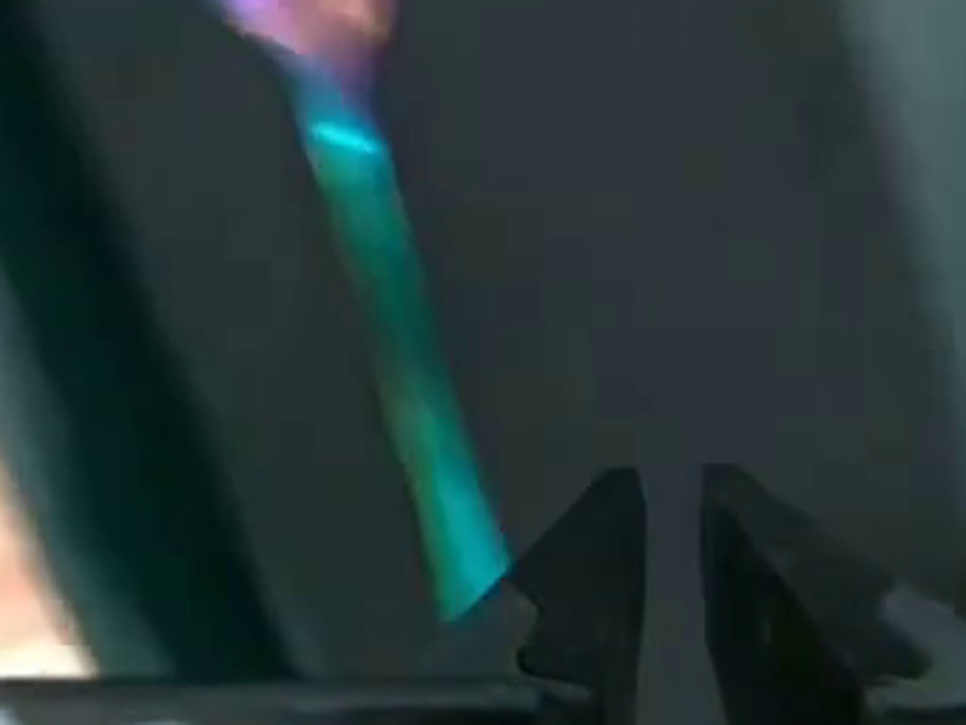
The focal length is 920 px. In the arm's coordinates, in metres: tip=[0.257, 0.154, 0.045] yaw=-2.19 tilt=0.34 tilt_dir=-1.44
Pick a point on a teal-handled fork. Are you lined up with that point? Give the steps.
Teal-handled fork: pixel (376, 254)
Going straight down, the gripper lands at: (576, 420)
Error right in the image ≈ -0.033 m
Error up in the image ≈ 0.029 m
Image right, in the arm's axes = (cos(yaw), sin(yaw)) = (cos(-2.19), sin(-2.19)) = (-0.580, -0.814)
Image up, in the arm's axes = (-sin(yaw), cos(yaw)) = (0.814, -0.580)
Move = error right × image right + error up × image up = -0.033 × (-0.580, -0.814) + 0.029 × (0.814, -0.580) = (0.043, 0.010) m
Target = tip + move = (0.257, 0.154) + (0.043, 0.010) = (0.300, 0.164) m
Distance to move = √(0.043² + 0.010²) = 0.044 m
Lined up (within 0.02 m)? 0.044 ≥ 0.02, so no
